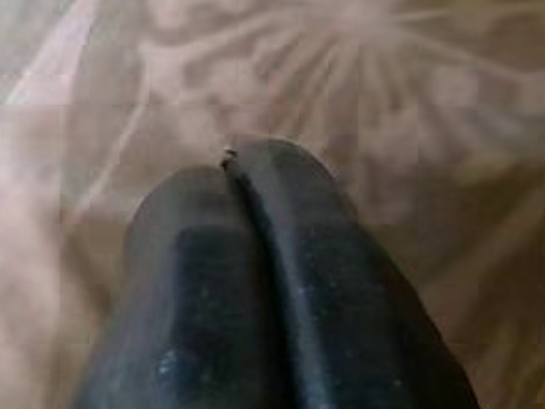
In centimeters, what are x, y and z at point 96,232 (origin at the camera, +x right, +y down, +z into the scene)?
(-2.9, 0.5, 12.0)

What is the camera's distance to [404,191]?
12.5 centimetres

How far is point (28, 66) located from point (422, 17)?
7.0 cm

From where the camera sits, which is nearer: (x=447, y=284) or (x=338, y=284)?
(x=338, y=284)

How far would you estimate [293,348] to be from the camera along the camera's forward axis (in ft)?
0.20

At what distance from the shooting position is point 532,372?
151 mm

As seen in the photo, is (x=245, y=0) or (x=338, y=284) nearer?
(x=338, y=284)

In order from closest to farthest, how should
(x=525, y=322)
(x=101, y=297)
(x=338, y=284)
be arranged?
(x=338, y=284) → (x=101, y=297) → (x=525, y=322)

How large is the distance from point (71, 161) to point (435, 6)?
0.07 meters

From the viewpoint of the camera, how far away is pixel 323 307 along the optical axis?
0.06m

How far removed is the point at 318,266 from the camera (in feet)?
0.22

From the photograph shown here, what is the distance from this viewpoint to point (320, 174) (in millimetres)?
112

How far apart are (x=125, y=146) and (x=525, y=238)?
73mm

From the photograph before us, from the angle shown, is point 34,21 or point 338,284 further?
point 34,21

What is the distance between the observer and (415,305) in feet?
0.23

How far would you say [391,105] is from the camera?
0.412 ft

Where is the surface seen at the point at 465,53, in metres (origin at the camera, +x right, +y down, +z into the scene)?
(0.033, -0.026, 0.128)

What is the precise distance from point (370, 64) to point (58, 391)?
7.4cm

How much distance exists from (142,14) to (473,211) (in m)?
0.07

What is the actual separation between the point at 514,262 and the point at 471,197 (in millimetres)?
17

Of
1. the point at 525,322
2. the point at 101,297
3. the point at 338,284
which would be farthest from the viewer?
the point at 525,322

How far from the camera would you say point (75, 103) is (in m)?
0.13

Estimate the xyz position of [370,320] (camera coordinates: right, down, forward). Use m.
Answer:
(0.008, 0.010, 0.062)
